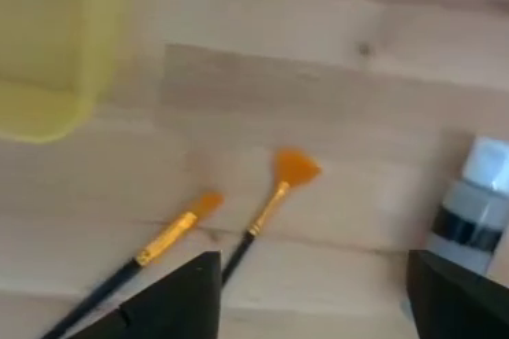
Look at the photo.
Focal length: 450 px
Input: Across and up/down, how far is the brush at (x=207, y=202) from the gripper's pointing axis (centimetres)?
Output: left 4.9, down 2.8
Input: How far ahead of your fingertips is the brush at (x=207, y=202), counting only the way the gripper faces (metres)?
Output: 0.117
